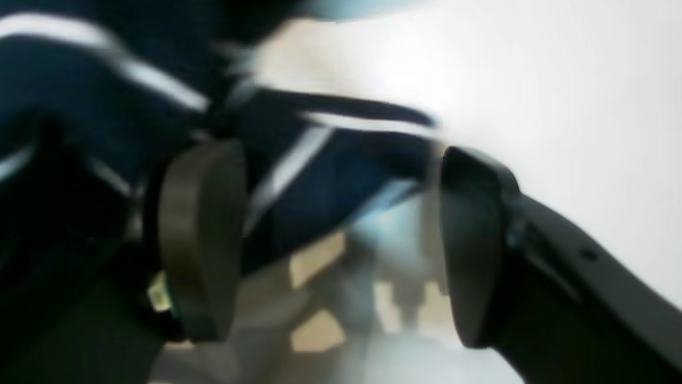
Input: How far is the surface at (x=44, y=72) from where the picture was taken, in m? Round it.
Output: 0.12 metres
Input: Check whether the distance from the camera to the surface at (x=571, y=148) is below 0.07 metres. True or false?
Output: false
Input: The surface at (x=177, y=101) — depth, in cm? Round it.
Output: 12 centimetres
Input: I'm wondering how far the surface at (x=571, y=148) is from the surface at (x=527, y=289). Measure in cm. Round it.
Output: 8 centimetres
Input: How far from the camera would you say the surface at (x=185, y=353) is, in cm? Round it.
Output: 16 centimetres
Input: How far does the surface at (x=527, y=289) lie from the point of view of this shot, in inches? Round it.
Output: 3 inches
